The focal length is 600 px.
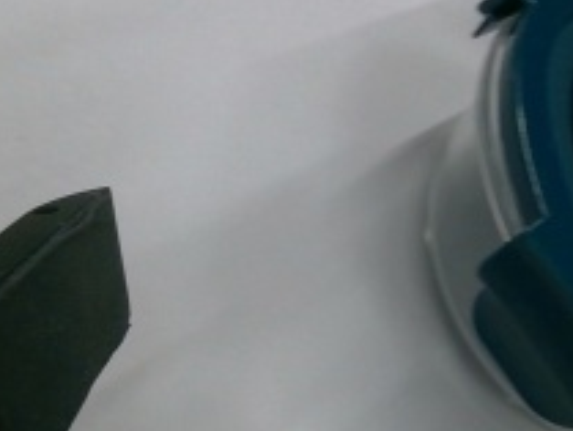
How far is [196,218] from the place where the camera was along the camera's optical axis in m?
0.168

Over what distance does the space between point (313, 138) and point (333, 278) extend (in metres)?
0.048

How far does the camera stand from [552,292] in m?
0.117

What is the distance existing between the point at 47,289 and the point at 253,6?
0.515ft

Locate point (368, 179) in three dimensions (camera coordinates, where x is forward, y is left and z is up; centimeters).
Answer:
(19.5, -2.7, 1.2)

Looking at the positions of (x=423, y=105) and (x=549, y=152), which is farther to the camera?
(x=423, y=105)

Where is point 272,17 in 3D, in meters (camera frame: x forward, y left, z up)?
(0.212, 0.004, 0.069)

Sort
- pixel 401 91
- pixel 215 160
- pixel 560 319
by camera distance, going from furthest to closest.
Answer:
pixel 401 91 > pixel 215 160 > pixel 560 319

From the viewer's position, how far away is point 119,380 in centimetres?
14.3

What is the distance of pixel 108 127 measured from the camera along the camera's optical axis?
172mm

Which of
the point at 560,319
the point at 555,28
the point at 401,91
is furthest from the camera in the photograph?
the point at 401,91

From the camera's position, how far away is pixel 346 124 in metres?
0.203

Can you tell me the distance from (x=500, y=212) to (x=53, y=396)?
3.88 inches

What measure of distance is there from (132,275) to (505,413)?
116 mm

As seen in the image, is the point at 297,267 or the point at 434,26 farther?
the point at 434,26

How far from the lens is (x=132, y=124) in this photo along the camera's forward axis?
0.574 feet

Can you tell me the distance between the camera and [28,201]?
155 mm

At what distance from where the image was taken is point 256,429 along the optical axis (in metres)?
0.148

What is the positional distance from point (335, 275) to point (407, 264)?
0.084 feet

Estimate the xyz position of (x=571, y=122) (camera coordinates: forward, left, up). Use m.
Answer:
(0.139, -0.069, 0.022)

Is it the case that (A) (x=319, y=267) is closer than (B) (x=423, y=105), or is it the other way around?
(A) (x=319, y=267)

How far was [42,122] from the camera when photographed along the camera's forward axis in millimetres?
166

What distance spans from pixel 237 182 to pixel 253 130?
0.020 meters
